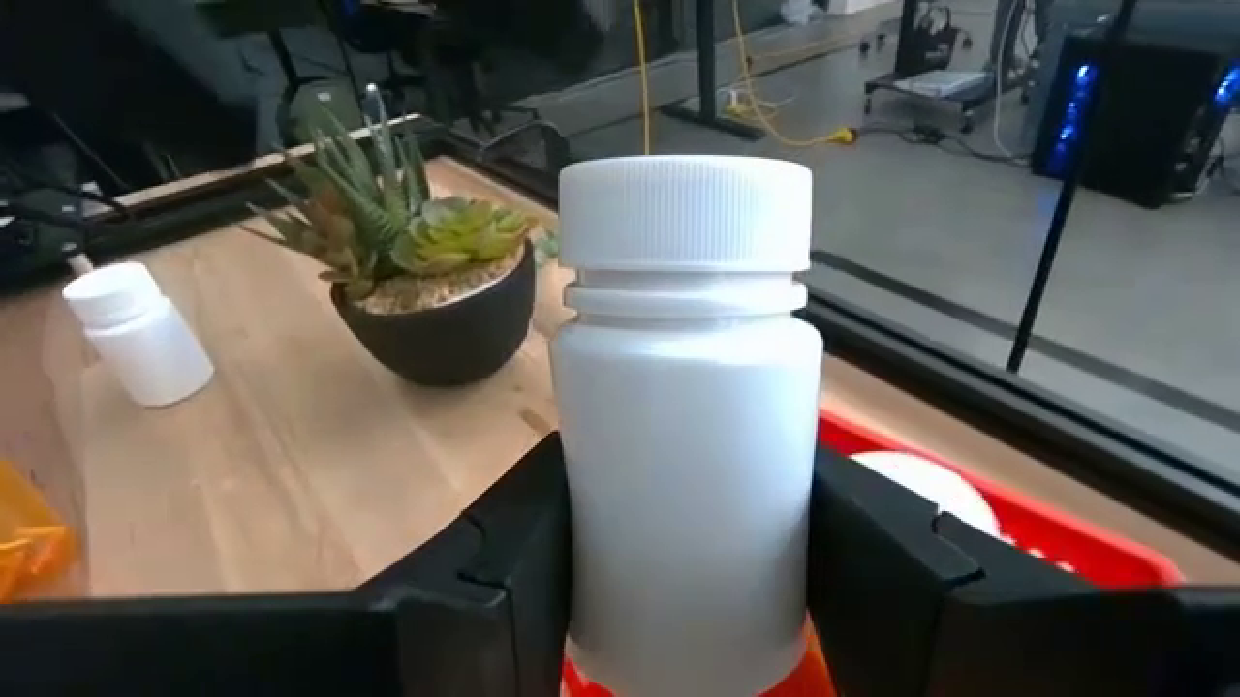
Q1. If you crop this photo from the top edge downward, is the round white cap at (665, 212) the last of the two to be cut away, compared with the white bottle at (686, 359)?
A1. no

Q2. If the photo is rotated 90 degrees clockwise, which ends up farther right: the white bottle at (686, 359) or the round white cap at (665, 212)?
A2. the round white cap

